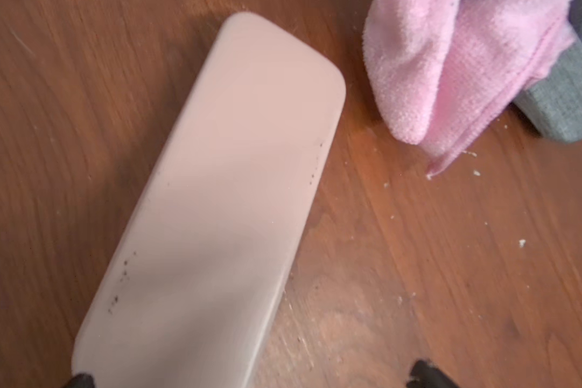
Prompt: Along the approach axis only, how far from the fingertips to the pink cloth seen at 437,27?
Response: 9.5 cm.

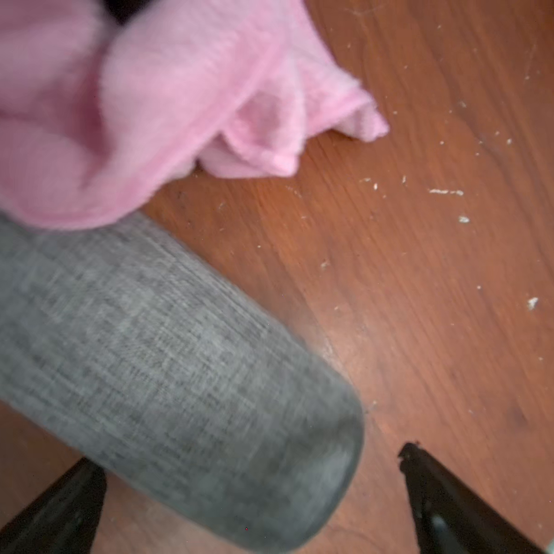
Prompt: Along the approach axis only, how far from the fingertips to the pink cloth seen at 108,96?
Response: 1.9 cm.

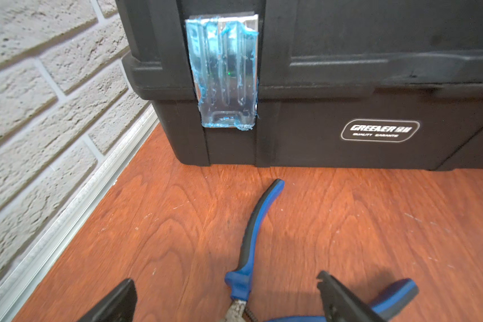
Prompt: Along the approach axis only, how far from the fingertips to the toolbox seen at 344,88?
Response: 7.9 cm.

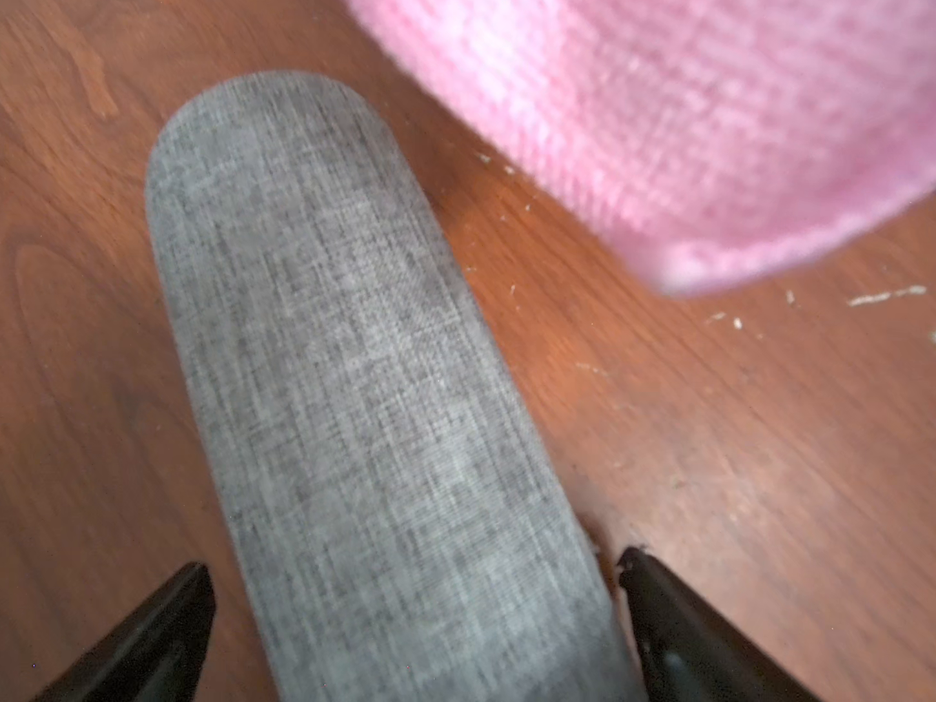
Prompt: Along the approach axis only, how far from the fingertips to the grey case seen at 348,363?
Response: 0.9 cm.

